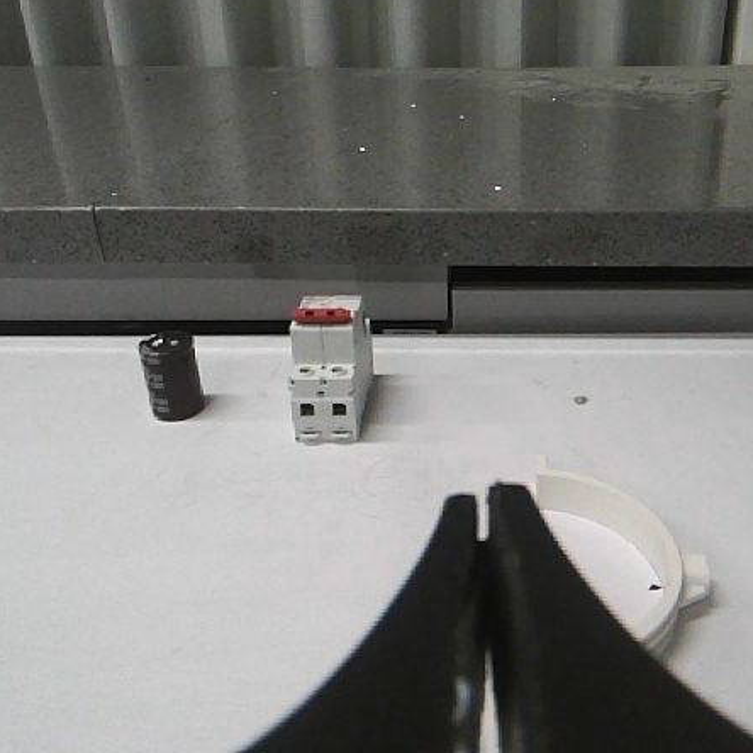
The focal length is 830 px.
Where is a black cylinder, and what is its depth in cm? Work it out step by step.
Pixel: (170, 367)
Edges: (163, 332), (179, 419)
Span in pixels = √((179 - 163)² + (419 - 332)²) = 88 px
Physical span ≈ 5.2 cm
Distance = focal length × physical span / span in pixels = 830 × 5.2 / 88 = 49.0 cm
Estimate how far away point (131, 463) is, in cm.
45.5
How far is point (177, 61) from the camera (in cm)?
110.8
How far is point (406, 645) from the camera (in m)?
0.076
